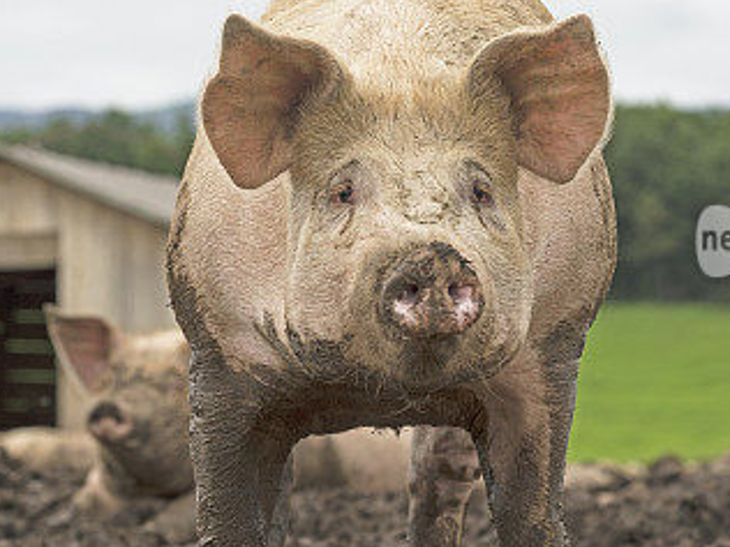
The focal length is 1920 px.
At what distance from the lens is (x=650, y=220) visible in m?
27.5

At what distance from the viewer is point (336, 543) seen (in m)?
9.01

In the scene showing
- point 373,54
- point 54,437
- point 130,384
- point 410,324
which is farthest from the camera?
point 54,437

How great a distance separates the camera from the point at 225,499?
16.1 ft

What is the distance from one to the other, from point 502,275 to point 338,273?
366 millimetres

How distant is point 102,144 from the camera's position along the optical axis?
1041 inches

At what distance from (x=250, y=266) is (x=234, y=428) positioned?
46 cm

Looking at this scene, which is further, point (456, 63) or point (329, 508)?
point (329, 508)

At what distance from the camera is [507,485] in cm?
498

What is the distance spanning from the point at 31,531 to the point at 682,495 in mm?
3675

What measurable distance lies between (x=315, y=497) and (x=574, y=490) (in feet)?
5.89

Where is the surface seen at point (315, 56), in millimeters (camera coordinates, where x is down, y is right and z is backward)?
(-494, -113, -4354)

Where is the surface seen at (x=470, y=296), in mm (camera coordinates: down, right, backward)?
(47, 215, -3944)

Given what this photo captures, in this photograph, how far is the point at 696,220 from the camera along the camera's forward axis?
27.1 m

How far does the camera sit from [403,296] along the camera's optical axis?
3.93 metres

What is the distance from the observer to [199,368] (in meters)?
4.93

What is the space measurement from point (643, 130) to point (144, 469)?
68.6ft

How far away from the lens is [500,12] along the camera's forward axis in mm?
5169

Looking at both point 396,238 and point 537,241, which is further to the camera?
point 537,241

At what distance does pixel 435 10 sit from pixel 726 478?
7.48 metres

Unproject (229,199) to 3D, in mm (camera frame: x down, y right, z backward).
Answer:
(-185, -338, -4784)

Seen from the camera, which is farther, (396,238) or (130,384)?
(130,384)

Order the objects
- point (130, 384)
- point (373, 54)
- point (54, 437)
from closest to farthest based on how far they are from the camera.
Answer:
point (373, 54) → point (130, 384) → point (54, 437)
